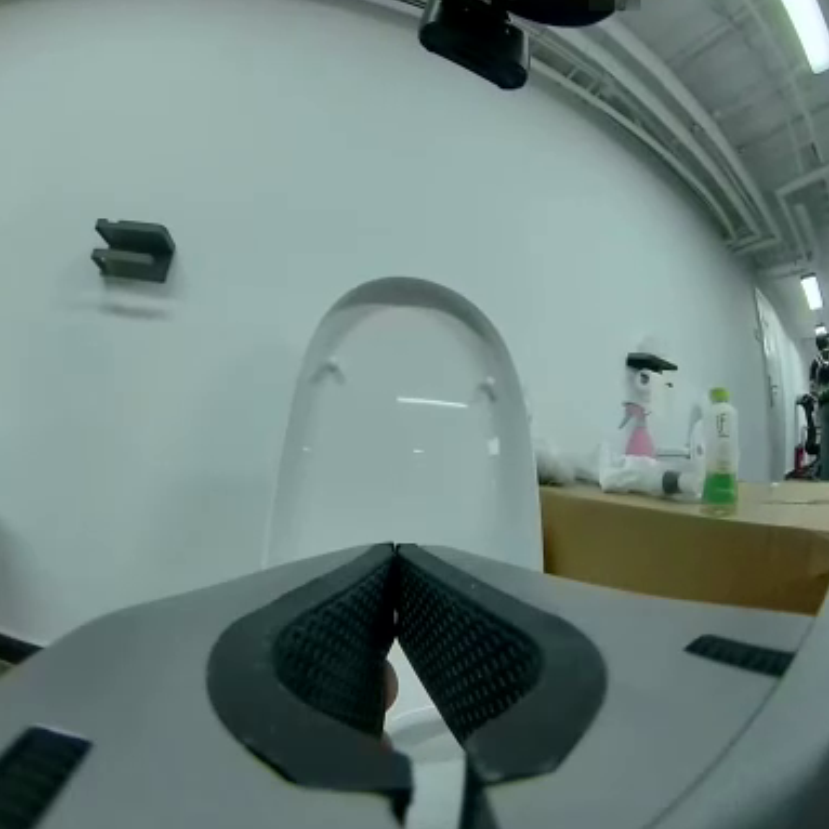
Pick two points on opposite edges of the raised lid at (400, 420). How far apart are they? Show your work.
Physical size ≈ 37.6 cm
Edge pixels: (287, 420), (528, 422)
Size in pixels = √((528 − 287)² + (422 − 420)²) = 241 px
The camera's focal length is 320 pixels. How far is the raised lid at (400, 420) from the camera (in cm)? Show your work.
Depth = focal length × physical size / size in pixels = 320 × 37.6 / 241 = 49.9 cm
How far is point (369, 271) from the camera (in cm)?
84.6
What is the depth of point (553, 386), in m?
1.027
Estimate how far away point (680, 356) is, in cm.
141.2
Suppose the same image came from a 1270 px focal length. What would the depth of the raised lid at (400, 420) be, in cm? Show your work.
Depth = focal length × physical size / size in pixels = 1270 × 37.6 / 241 = 198.1 cm
